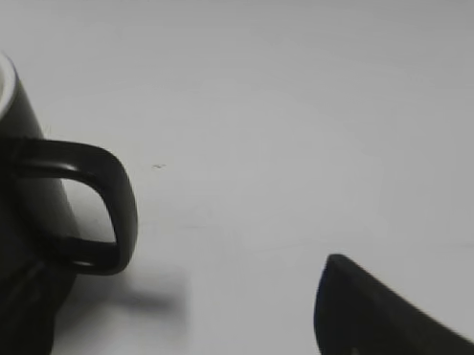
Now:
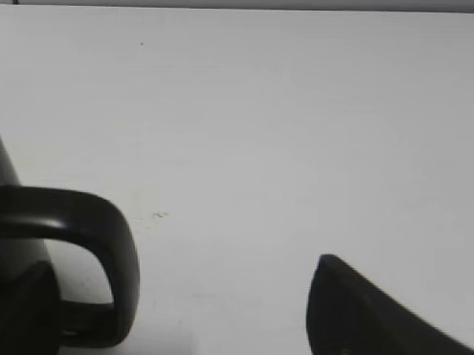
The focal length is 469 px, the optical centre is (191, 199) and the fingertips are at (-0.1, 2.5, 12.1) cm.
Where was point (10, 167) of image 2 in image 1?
[36, 125]
